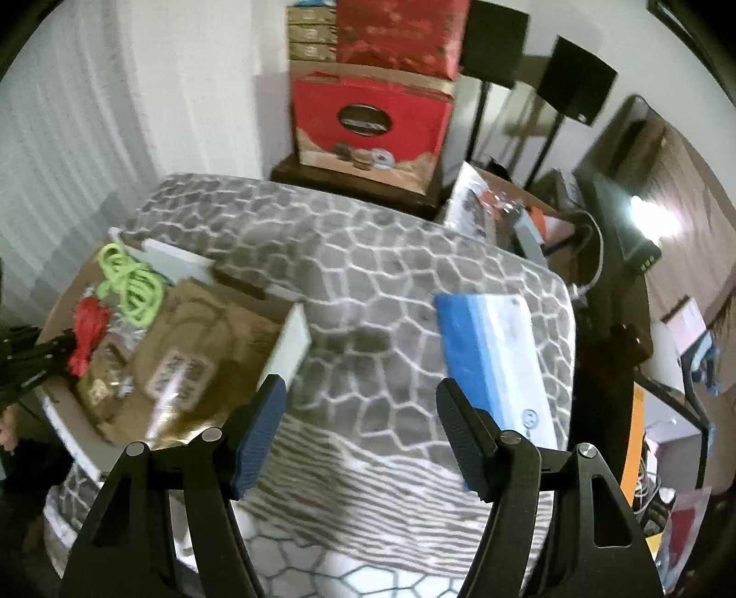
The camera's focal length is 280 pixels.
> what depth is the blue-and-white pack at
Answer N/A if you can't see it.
225 millimetres
